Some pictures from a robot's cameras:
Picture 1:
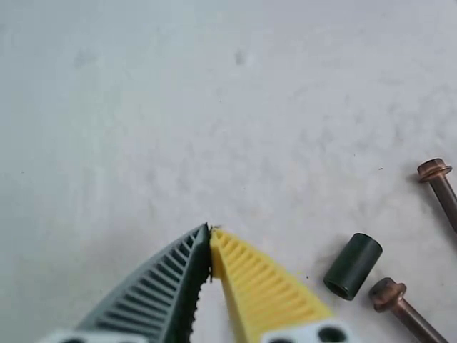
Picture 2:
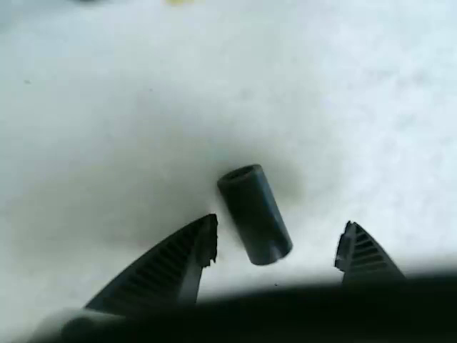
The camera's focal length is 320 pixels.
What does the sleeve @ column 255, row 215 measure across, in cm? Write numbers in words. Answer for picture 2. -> two centimetres
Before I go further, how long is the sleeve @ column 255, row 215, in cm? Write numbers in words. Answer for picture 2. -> four centimetres
